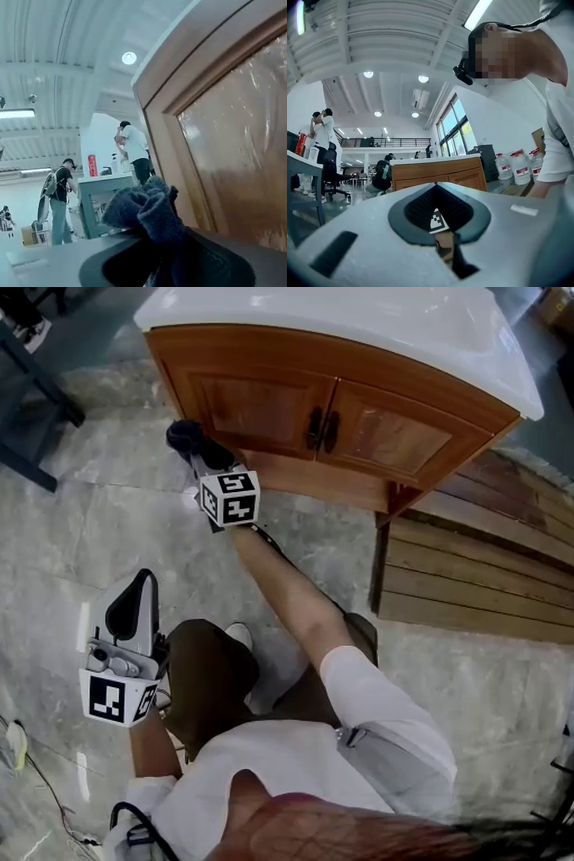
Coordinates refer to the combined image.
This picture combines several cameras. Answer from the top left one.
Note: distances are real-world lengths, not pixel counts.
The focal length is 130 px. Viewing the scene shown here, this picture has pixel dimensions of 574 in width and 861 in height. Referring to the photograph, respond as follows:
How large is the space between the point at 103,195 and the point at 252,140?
1.01 metres

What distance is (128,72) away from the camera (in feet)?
21.14

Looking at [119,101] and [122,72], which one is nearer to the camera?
[122,72]

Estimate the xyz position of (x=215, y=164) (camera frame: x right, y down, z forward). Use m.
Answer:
(0.076, 0.021, 0.119)

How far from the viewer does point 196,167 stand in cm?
14.1

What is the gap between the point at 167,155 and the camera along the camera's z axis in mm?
171

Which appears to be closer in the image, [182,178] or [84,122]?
[182,178]

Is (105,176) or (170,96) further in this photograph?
(105,176)

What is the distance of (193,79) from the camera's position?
0.14 meters

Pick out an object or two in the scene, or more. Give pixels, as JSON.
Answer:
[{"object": "cloth", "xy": [153, 207]}]

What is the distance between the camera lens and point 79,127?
3553mm

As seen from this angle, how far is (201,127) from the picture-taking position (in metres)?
0.14

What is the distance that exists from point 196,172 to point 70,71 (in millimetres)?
2667

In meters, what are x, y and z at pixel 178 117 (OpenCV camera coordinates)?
(0.046, -0.035, 0.167)

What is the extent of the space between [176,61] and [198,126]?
10.0 cm

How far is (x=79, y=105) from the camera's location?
3019mm

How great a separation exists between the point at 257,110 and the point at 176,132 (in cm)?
9.9

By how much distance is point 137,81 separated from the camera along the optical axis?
246 mm
